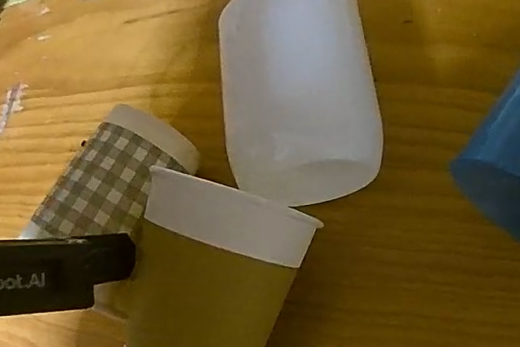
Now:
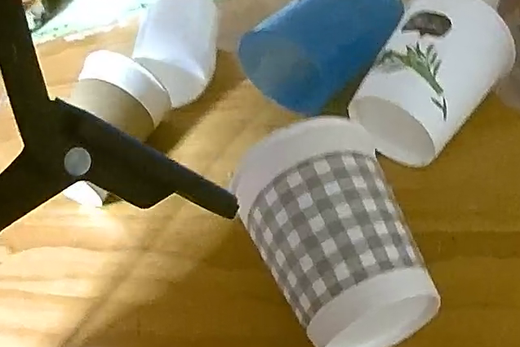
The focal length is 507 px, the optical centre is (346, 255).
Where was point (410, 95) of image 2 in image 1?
out of view
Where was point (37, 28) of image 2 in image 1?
out of view
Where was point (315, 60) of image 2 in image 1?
out of view
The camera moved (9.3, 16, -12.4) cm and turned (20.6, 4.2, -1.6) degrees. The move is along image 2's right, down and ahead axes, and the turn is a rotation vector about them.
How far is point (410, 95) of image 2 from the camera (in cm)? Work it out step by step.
Match in image 1: out of view, so can't triangulate
Estimated depth ≈ 23.2 cm
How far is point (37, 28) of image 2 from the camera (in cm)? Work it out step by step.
Match in image 1: out of view, so can't triangulate
Estimated depth ≈ 52.4 cm
